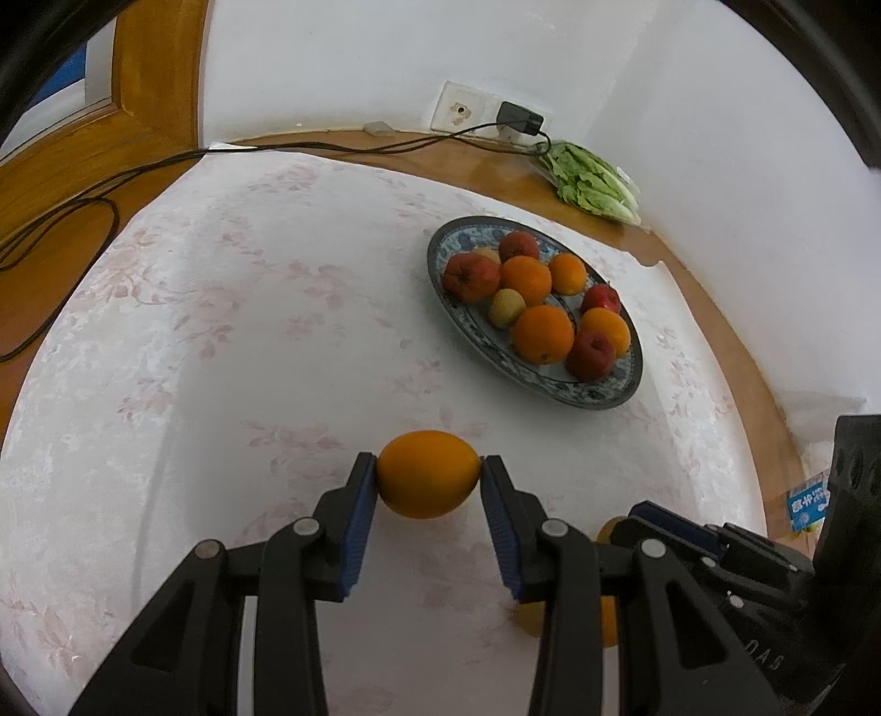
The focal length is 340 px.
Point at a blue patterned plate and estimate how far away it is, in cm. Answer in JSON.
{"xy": [463, 234], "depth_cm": 23.5}
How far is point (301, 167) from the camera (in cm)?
26.0
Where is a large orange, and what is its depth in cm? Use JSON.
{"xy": [524, 274], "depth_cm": 19.6}
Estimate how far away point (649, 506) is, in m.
0.139
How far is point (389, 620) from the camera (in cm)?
10.5
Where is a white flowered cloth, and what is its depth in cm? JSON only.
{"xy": [261, 329], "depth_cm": 15.6}
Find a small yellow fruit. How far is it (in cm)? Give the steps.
Location: (506, 307)
Endpoints: (492, 324), (517, 292)
Apparent span = sqrt((517 - 492)^2 + (324 - 292)^2) = 41 px
Physical span ≈ 2.4 cm
Depth = focal length * physical span / apparent span = 340 * 2.4 / 41 = 19.9 cm
